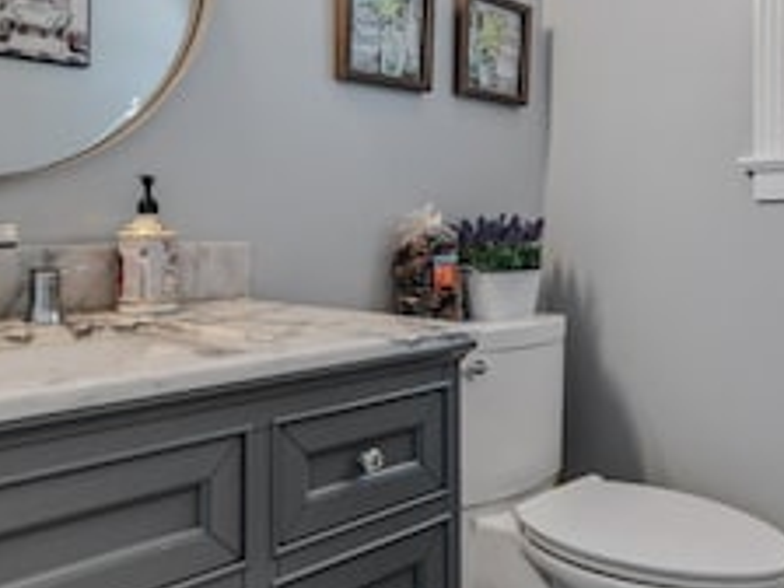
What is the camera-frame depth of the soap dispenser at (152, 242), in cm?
128.9
